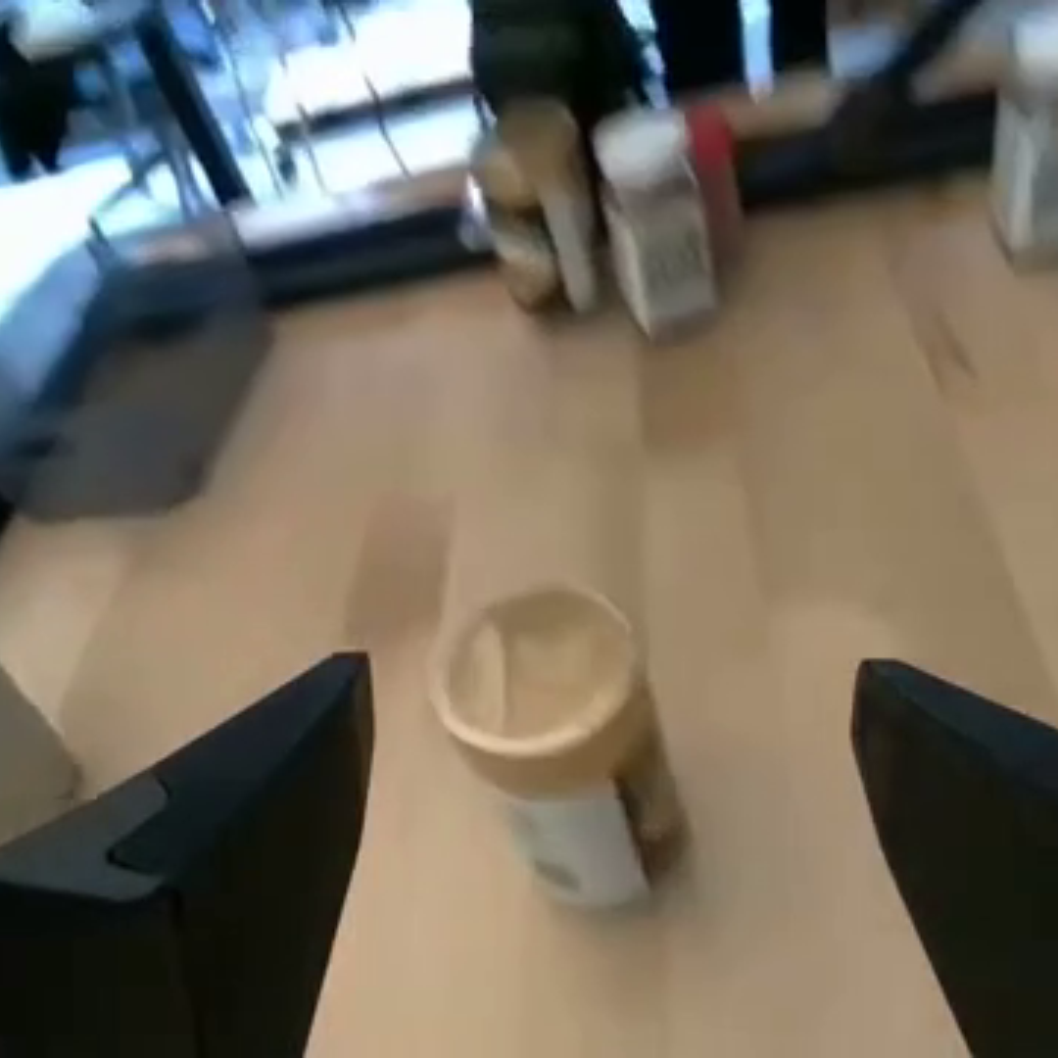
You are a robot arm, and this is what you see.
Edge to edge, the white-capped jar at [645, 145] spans 5 centimetres.
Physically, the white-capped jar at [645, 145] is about 11 centimetres in length.
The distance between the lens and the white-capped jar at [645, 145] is 46 centimetres.
